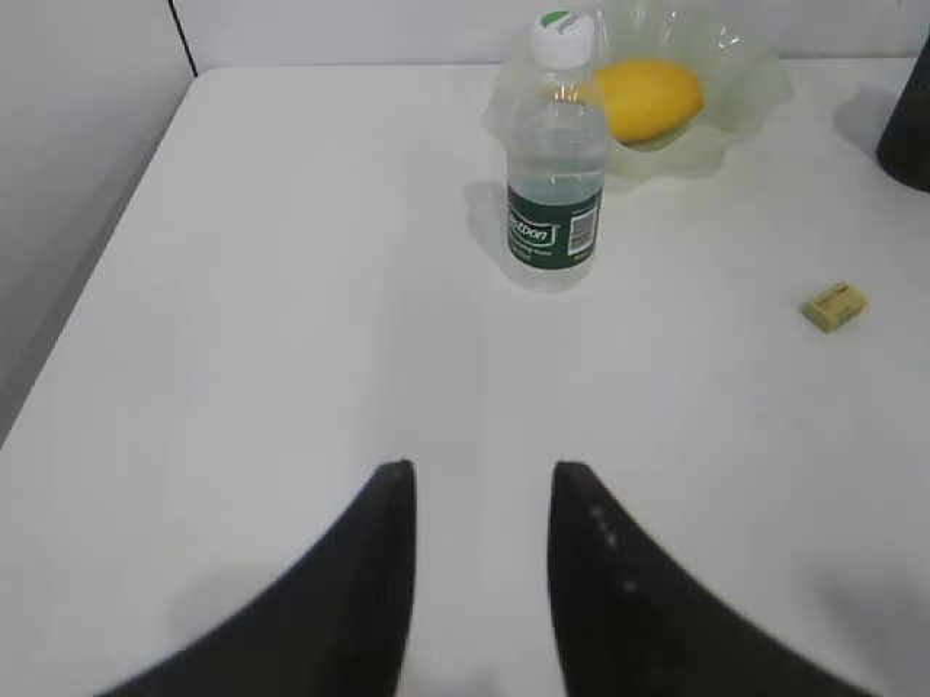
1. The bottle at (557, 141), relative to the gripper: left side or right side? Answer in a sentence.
Measured against the claw, the bottle at (557, 141) lies right.
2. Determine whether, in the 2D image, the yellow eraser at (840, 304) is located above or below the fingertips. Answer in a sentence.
The yellow eraser at (840, 304) appears above the fingertips in the 2D image.
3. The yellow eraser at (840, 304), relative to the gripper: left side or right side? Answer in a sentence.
Measured against the claw, the yellow eraser at (840, 304) lies right.
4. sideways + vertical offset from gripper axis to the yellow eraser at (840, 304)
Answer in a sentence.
Aligning the claw with the yellow eraser at (840, 304) in gripper coordinates takes 8.8 inches to the right and 2.9 inches down.
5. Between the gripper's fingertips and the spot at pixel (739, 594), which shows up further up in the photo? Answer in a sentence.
In the photo, the gripper's fingertips appear further up.
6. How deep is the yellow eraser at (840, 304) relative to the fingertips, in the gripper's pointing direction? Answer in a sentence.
The approach-axis offset between the TCP and the yellow eraser at (840, 304) is 12.3 inches.
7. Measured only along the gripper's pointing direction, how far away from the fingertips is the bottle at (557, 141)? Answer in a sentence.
The remaining forward travel before the fingers are even with the bottle at (557, 141) is 11.8 inches.
